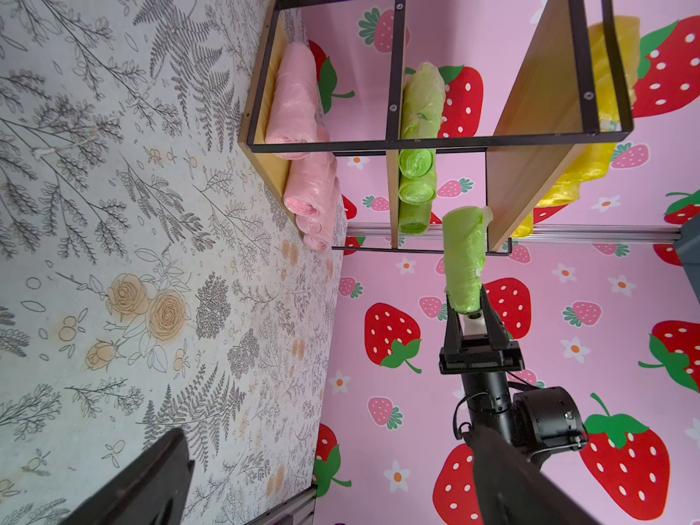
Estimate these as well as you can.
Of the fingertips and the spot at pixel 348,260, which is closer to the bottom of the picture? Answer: The fingertips are nearer the bottom of the picture than the spot at pixel 348,260.
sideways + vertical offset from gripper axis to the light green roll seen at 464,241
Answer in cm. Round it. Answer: The alignment correction needed for the light green roll seen at 464,241 in the gripper's own frame is 15cm right and 4cm down.
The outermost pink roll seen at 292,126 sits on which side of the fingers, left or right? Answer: For the outermost pink roll seen at 292,126, it's left.
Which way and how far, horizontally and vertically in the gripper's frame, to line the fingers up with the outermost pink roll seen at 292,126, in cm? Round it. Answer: To center the outermost pink roll seen at 292,126 on the tool axis, the gripper moves 5cm left and 8cm up.
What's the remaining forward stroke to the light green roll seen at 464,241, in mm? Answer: 260mm in the pointing direction.
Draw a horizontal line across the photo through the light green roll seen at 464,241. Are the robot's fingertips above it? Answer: No.
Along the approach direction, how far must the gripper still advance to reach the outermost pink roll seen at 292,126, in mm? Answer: 321mm in the pointing direction.
